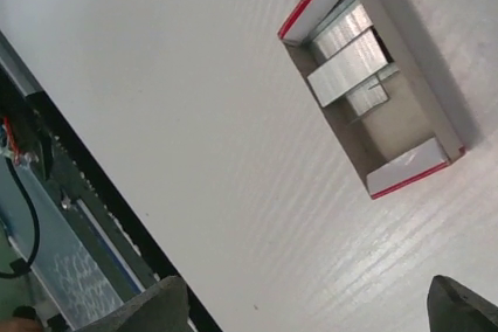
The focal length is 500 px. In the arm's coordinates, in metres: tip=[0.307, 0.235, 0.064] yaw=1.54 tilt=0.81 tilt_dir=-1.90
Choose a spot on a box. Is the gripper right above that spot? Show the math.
Box: at (344, 35)
Going straight down, the gripper lands at: (413, 210)
Gap right in the picture: about -0.036 m
Gap up in the picture: about 0.053 m
Picture right, in the arm's axes = (cos(yaw), sin(yaw)) = (cos(1.54), sin(1.54)) = (0.031, 1.000)
Picture up, in the arm's axes = (-sin(yaw), cos(yaw)) = (-1.000, 0.031)
Move = gap right * picture right + gap up * picture up = -0.036 * (0.031, 1.000) + 0.053 * (-1.000, 0.031) = (-0.054, -0.034) m
New position = tip + move = (0.307, 0.235) + (-0.054, -0.034) = (0.253, 0.201) m
Distance to move = sqrt((-0.054)^2 + (-0.034)^2) = 0.064 m
Lined up (within 0.02 m)? 0.064 >= 0.02, so no
